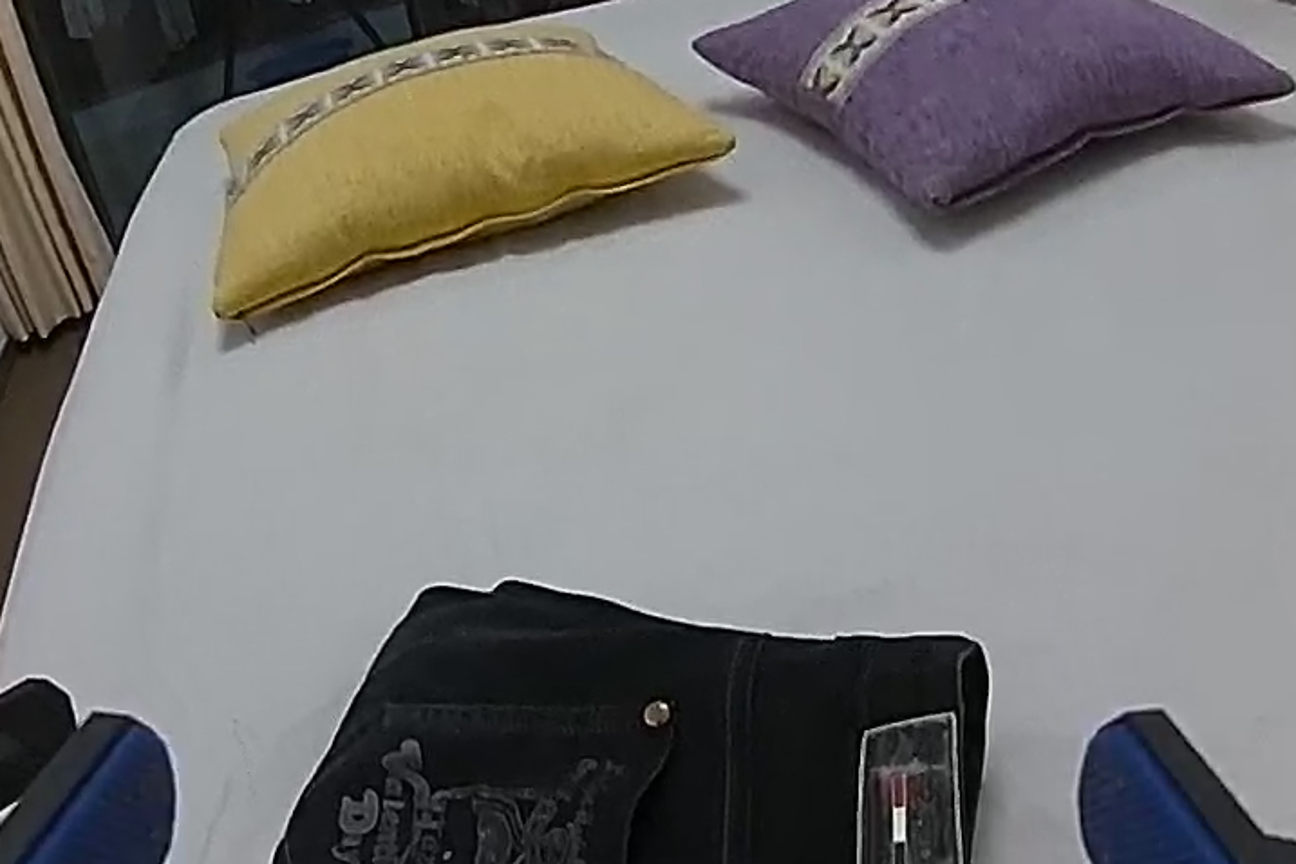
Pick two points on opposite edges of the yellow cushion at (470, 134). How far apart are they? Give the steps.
Physical size: about 36.5 cm
Edge pixels: (223, 218), (646, 76)
Apparent size = sqrt((646 - 223)^2 + (218 - 76)^2) = 446 px
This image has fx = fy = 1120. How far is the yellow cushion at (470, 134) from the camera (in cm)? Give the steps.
Distance from the camera = focal length * physical size / apparent size = 1120 * 36.5 / 446 = 91.7 cm
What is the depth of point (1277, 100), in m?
0.89
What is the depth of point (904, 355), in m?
0.67
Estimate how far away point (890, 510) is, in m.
0.55
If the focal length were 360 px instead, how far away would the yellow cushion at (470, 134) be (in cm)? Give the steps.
Distance from the camera = focal length * physical size / apparent size = 360 * 36.5 / 446 = 29.5 cm
